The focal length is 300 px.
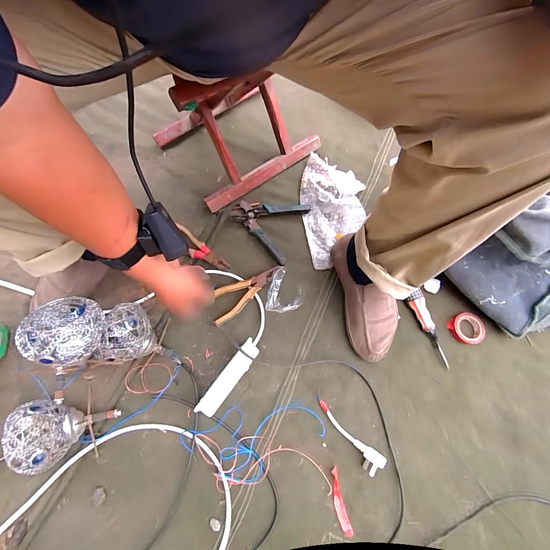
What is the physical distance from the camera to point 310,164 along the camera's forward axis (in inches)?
27.36

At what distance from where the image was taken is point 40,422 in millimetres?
445

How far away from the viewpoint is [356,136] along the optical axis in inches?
28.93

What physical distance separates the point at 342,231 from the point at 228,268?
26.2 cm

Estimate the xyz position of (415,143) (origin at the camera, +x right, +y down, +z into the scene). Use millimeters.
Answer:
(138, -129, 288)

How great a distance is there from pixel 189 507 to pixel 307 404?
0.26 metres

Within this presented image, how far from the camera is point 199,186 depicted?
27.04 inches

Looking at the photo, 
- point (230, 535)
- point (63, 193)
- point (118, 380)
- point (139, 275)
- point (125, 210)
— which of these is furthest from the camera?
point (118, 380)

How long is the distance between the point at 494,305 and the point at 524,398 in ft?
0.61

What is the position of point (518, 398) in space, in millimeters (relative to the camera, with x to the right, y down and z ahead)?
(463, 234, 561)

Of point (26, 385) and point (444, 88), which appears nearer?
point (444, 88)

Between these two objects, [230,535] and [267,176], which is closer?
[230,535]

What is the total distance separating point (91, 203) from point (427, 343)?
1.988 ft

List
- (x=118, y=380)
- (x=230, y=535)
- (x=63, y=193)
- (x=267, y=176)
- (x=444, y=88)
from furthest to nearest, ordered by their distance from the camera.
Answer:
(x=267, y=176), (x=118, y=380), (x=230, y=535), (x=63, y=193), (x=444, y=88)

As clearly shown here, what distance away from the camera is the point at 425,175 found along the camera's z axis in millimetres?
316

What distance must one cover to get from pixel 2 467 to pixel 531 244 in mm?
907

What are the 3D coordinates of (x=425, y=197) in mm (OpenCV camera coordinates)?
(168, -86, 329)

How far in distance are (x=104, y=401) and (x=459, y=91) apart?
0.67 meters

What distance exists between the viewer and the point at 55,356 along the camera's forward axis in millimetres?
392

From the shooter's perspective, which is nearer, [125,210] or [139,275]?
[125,210]

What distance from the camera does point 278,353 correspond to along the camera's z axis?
57.8 cm

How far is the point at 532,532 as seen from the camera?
500mm

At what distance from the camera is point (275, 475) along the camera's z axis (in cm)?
51.3
